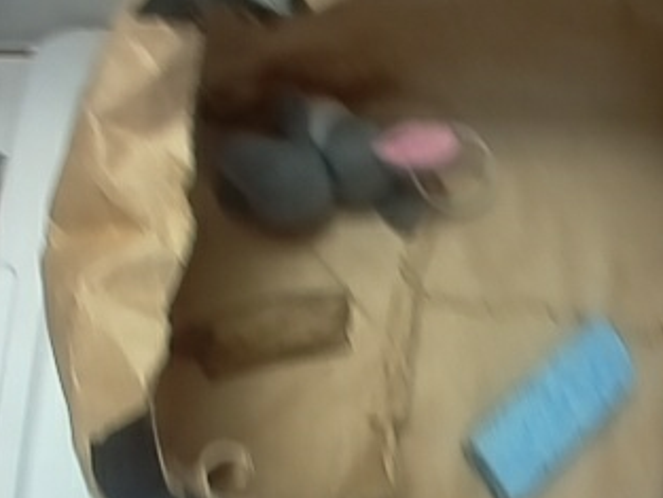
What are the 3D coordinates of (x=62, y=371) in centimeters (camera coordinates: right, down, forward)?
(-6.0, 2.7, 15.3)

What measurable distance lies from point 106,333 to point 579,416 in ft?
0.520

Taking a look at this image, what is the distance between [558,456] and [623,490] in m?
0.032

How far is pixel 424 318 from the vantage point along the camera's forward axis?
256 millimetres

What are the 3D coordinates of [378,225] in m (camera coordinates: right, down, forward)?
(0.017, -0.009, 0.267)

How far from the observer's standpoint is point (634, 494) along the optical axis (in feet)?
0.765

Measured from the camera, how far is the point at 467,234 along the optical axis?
0.863ft

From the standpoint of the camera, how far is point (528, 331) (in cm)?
25.2

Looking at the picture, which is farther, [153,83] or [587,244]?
[587,244]

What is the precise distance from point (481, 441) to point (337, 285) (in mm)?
77

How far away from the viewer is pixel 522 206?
26.4 centimetres

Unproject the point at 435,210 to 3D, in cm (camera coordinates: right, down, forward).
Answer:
(3.9, -1.4, 26.6)

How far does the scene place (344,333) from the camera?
10.08 inches

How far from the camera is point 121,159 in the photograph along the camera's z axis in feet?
0.545

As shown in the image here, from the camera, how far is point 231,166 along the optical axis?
232 mm

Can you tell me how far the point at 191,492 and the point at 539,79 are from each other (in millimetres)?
194

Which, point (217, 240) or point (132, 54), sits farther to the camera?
point (217, 240)

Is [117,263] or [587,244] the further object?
[587,244]

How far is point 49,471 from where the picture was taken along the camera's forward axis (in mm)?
259

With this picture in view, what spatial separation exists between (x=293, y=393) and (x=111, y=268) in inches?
4.42
